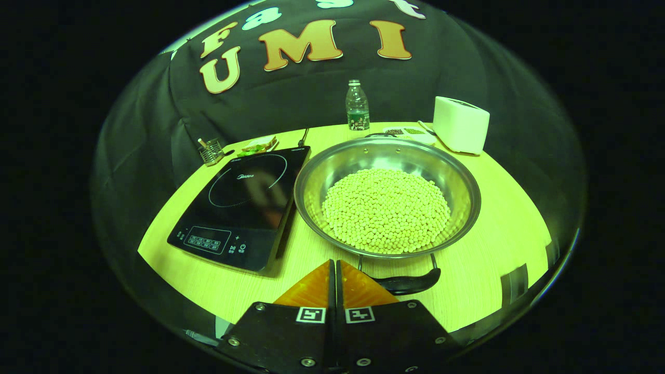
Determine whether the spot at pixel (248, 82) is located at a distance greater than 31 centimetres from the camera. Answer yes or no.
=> yes
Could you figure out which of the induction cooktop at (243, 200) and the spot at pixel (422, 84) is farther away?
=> the spot at pixel (422, 84)
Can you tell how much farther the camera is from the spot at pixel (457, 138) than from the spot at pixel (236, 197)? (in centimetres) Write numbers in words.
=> nine centimetres
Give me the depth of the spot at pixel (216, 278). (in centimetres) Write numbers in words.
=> eighteen centimetres
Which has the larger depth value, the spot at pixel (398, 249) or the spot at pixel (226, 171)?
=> the spot at pixel (226, 171)
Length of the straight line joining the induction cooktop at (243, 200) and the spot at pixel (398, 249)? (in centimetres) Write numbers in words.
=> twenty-six centimetres
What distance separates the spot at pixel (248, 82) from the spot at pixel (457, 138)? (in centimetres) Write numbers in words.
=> ninety-three centimetres
